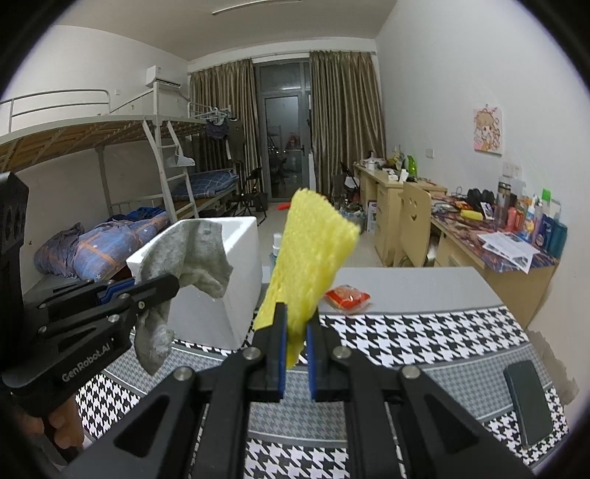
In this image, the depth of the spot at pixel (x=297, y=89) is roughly 3.17 m.
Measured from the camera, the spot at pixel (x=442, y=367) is 0.26 m away.
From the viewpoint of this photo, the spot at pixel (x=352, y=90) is 2.92 m away.
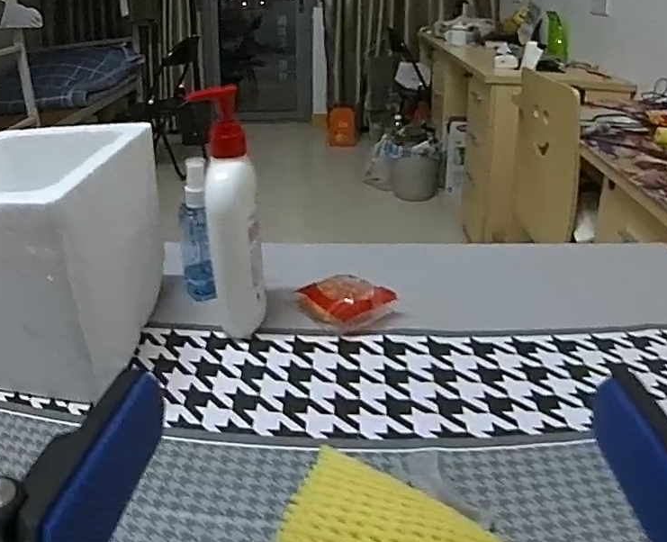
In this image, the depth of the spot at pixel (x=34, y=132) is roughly 0.45 m.
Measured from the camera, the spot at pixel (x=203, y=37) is 3.70 m away.
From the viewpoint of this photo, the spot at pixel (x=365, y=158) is 3.25 m away.
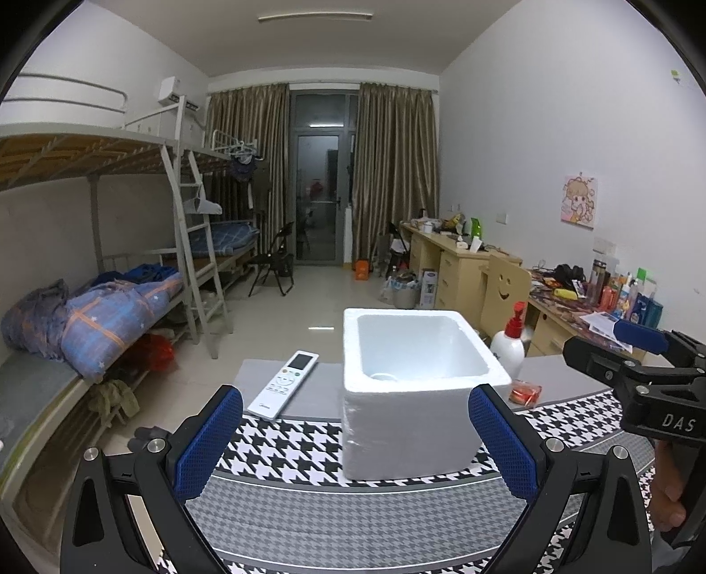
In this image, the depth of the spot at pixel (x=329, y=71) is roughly 3.01 m.
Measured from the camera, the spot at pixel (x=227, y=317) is 2.03 m away.
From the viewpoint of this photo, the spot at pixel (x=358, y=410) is 0.24 m away.
